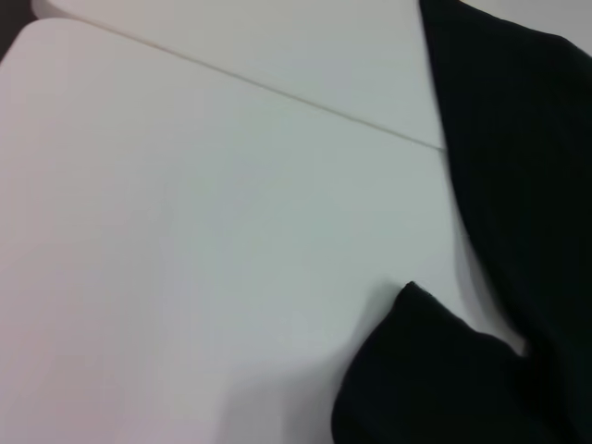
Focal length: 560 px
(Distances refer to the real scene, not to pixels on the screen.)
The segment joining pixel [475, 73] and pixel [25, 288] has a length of 16.1 inches.
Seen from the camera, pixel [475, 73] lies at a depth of 19.4 inches.
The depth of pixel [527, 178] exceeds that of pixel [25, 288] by 7.7 inches.
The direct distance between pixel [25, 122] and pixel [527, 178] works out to 13.4 inches.
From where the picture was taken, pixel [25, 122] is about 11.0 inches away.
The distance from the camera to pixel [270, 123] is 14.0 inches.
